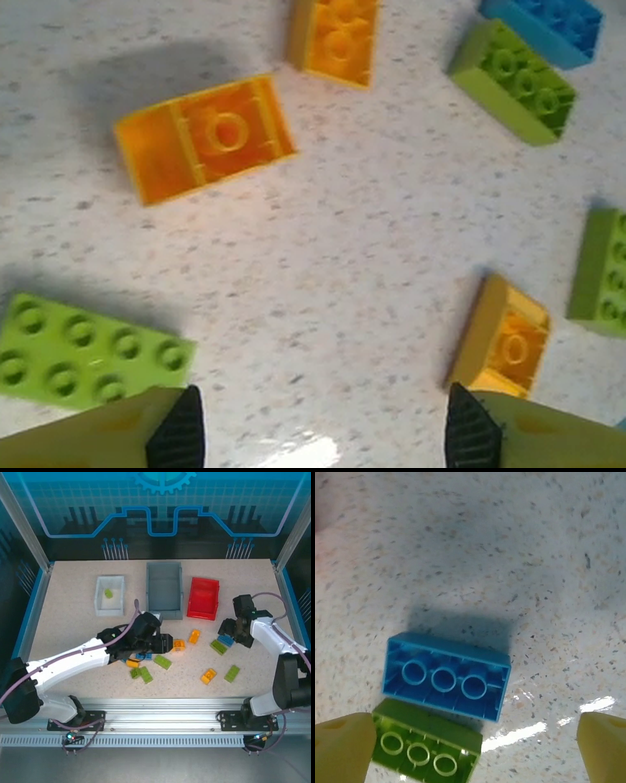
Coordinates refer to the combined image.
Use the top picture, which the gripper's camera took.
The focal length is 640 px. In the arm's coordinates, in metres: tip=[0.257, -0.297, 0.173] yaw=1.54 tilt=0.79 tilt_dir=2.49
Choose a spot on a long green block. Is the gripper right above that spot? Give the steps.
Long green block: pixel (87, 353)
Where the gripper would land: (116, 340)
Gap right in the picture ≈ -0.009 m
Gap up in the picture ≈ -0.003 m
Picture right, in the arm's axes = (cos(yaw), sin(yaw)) = (cos(1.54), sin(1.54)) = (0.031, 1.000)
Picture up, in the arm's axes = (-sin(yaw), cos(yaw)) = (-1.000, 0.031)
Move = gap right × picture right + gap up × picture up = -0.009 × (0.031, 1.000) + (-0.003) × (-1.000, 0.031) = (0.003, -0.009) m
Target = tip + move = (0.257, -0.297) + (0.003, -0.009) = (0.260, -0.306) m
Distance to move = √(0.003² + (-0.009)²) = 0.009 m
Lined up (within 0.02 m)? 0.009 < 0.02, so yes
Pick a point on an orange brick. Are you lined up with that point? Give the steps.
Orange brick: pixel (225, 136)
Where the gripper would land: (116, 340)
Gap right in the picture ≈ 0.030 m
Gap up in the picture ≈ 0.070 m
Picture right, in the arm's axes = (cos(yaw), sin(yaw)) = (cos(1.54), sin(1.54)) = (0.031, 1.000)
Picture up, in the arm's axes = (-sin(yaw), cos(yaw)) = (-1.000, 0.031)
Move = gap right × picture right + gap up × picture up = 0.030 × (0.031, 1.000) + 0.070 × (-1.000, 0.031) = (-0.069, 0.032) m
Target = tip + move = (0.257, -0.297) + (-0.069, 0.032) = (0.188, -0.265) m
Distance to move = √((-0.069)² + 0.032²) = 0.076 m
Lined up (within 0.02 m)? 0.076 ≥ 0.02, so no
